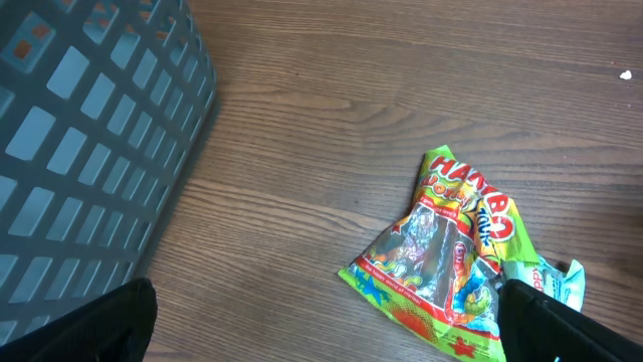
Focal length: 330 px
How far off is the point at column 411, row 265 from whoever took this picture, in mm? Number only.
271
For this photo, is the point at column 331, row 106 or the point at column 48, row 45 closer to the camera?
point at column 48, row 45
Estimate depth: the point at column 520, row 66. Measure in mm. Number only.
356
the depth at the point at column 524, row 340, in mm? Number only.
67
